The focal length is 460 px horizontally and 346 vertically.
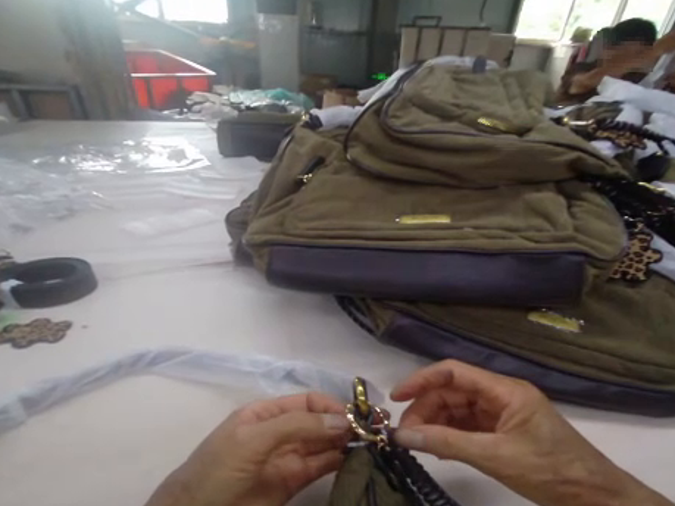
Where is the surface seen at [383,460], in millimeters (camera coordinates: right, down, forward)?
(25, 149, 242)

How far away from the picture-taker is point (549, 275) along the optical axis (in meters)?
0.343

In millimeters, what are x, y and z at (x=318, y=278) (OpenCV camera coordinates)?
(-16, 30, 391)

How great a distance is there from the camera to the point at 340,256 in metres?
0.385

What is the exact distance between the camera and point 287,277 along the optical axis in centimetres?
39.6

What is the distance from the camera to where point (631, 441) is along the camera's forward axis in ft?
1.108

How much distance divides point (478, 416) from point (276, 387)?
14.3 centimetres

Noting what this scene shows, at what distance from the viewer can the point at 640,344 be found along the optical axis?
14.23 inches

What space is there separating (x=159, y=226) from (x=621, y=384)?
65.5 cm

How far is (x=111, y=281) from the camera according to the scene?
22.36 inches

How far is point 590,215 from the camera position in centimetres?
37.7

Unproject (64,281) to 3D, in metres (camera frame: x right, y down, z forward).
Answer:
(-0.312, 0.044, 0.538)

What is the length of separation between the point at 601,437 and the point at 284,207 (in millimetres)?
364

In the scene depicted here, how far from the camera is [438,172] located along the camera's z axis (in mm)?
399

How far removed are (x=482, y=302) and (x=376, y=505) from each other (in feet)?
0.682

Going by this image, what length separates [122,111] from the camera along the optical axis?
2439 mm
